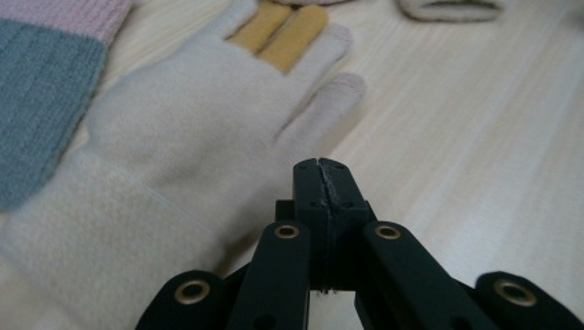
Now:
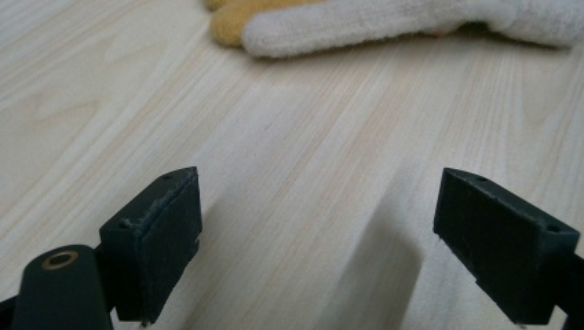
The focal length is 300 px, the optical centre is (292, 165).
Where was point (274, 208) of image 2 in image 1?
hidden
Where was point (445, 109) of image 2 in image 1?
[509, 208]
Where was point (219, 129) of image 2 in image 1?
hidden
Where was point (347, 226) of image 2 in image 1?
hidden
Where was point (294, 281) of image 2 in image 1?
out of view
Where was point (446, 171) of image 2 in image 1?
on the gripper
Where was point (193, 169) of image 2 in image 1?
on the gripper
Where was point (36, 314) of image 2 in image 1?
on the gripper
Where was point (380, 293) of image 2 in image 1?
out of view
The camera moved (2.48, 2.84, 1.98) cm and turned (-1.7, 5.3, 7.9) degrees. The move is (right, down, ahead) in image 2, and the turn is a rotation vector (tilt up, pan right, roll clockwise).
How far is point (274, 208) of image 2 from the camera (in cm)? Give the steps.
In image 1: hidden, so can't triangulate
Depth ≈ 11.2 cm
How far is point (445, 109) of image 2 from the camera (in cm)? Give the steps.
In image 1: (509, 208)
Lens distortion: small
With the camera's turn undone = (509, 208) rotated by (1.7, -5.3, -7.9) degrees = (472, 170)
Shift in y = 170 − 109 = 61 px
Pixels from centre = 170 − 165 = 5 px
Depth = (focal length × move down − pixels from centre × move ahead) / shift = (300 × 2.84 − 5 × 1.98) / 61 = (852 − 9.9) / 61 = 842.1 / 61 = 13.8 cm
